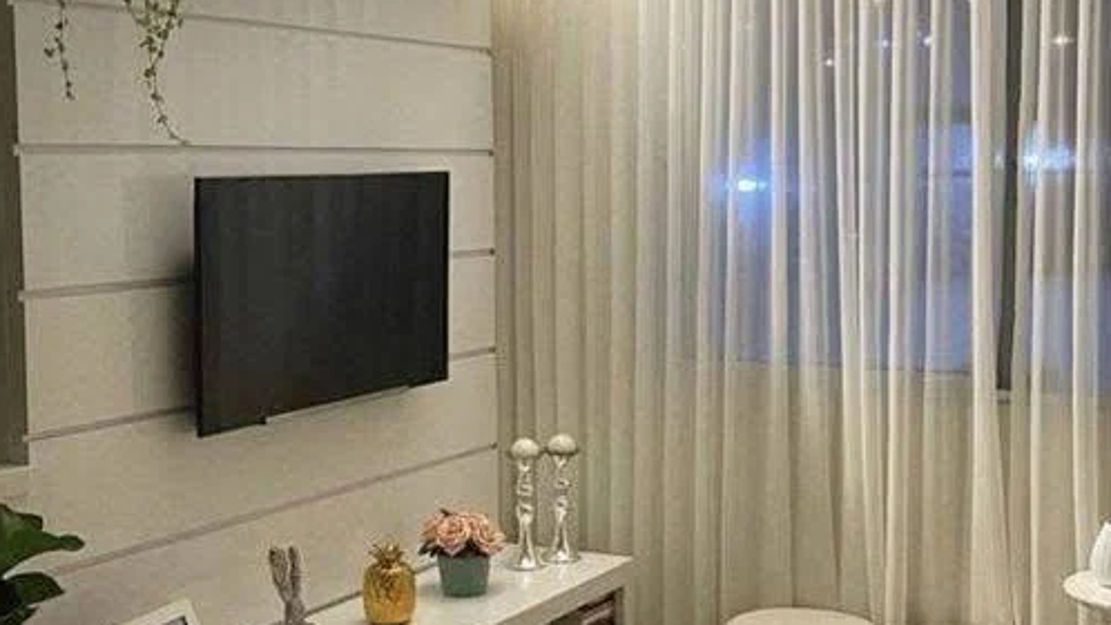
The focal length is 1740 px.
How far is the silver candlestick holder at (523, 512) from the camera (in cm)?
498.8
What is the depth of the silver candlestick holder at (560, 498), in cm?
505.9
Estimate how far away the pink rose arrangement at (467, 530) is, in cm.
466.4
